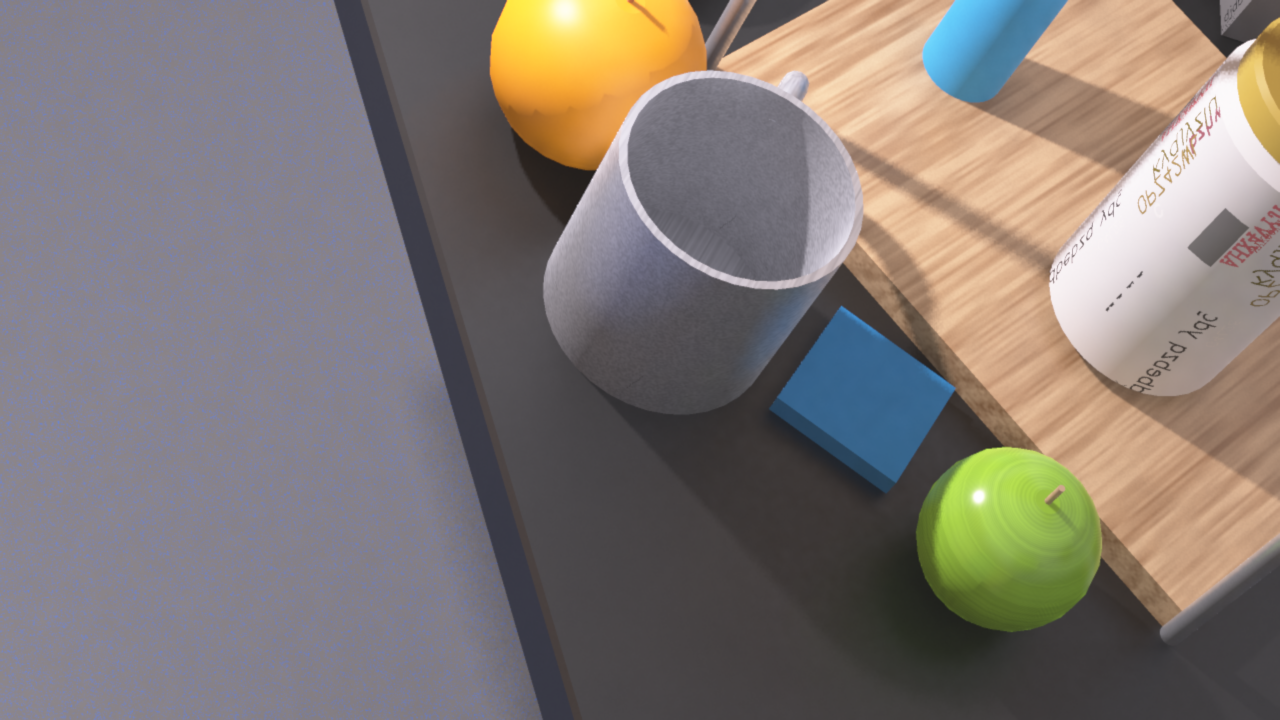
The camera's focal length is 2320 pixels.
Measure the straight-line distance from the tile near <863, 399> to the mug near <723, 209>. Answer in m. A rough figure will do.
0.09 m
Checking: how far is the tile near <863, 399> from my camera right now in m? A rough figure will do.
0.85 m
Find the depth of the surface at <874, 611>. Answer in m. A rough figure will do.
0.82 m
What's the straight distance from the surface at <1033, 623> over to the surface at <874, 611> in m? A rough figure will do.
0.06 m
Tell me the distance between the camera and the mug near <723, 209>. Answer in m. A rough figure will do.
0.86 m
